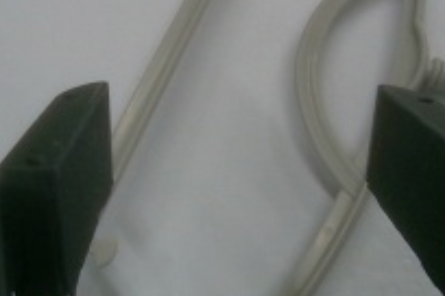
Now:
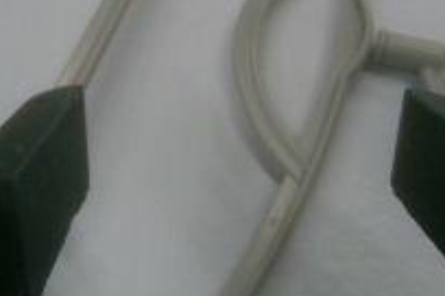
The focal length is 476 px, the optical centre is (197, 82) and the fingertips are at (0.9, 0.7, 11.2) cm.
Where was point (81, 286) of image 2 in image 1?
[152, 279]
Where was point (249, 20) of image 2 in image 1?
[310, 41]
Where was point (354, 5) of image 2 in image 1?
[411, 32]
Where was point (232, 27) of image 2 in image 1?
[294, 46]
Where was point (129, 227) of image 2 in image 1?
[194, 229]
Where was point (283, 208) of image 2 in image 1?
[338, 219]
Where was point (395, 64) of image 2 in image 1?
out of view
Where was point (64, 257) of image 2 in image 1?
[136, 253]
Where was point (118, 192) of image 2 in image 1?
[184, 197]
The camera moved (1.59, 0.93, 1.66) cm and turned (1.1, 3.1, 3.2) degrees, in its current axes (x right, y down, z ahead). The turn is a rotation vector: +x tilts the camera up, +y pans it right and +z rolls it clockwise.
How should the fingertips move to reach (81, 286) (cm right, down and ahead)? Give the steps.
Same point in image 1: (152, 279)
Lens distortion: small
With the camera's turn undone = (152, 279) rotated by (-1.1, -3.1, -3.2) degrees = (137, 294)
Shift in x = 137 - 81 = 56 px
Pixels from centre = 137 - 197 = -60 px
Depth = (focal length * move right - pixels from centre * move ahead) / shift = (476 * 1.59 - (-60) * 1.66) / 56 = (756.84 - (-99.6)) / 56 = 856.44 / 56 = 15.3 cm
Right of the camera = (x - centre x) * depth / focal length = (81 - 197) * 15.3 / 476 = -3.7 cm
Down from the camera = (y - centre y) * depth / focal length = (286 - 82) * 15.3 / 476 = 6.6 cm
Offset = (right, down, depth) - fingertips = (-3.7, 6.6, 15.3) - (0.9, 0.7, 11.2) = (-4.6, 5.9, 4.1) cm
Between the fingers? no
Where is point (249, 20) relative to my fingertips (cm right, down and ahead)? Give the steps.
Same point in image 1: (310, 41)
Lens distortion: small
With the camera's turn undone = (310, 41) rotated by (-1.1, -3.1, -3.2) degrees = (281, 45)
Shift in x = 281 - 249 = 32 px
Pixels from centre = 281 - 197 = 84 px
Depth = (focal length * move right - pixels from centre * move ahead) / shift = (476 * 1.59 - 84 * 1.66) / 32 = (756.84 - 139.44) / 32 = 617.4 / 32 = 19.3 cm
Right of the camera = (x - centre x) * depth / focal length = (249 - 197) * 19.3 / 476 = 2.1 cm
Down from the camera = (y - centre y) * depth / focal length = (20 - 82) * 19.3 / 476 = -2.5 cm
Offset = (right, down, depth) - fingertips = (2.1, -2.5, 19.3) - (0.9, 0.7, 11.2) = (1.2, -3.2, 8.1) cm
Between the fingers? no
